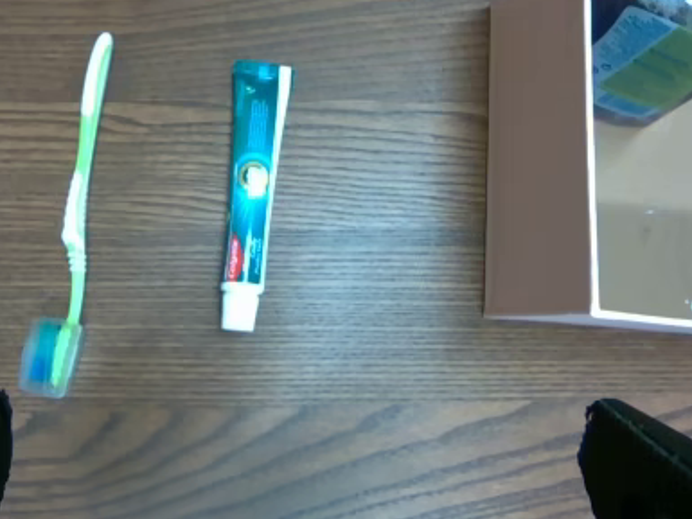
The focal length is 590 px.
Is the toothpaste near column 256, row 194 on the left or right of the gripper as seen in the photo?
left
How far must the end effector move forward until its tips are level with the toothpaste near column 256, row 194? Give it in meters.
0.20
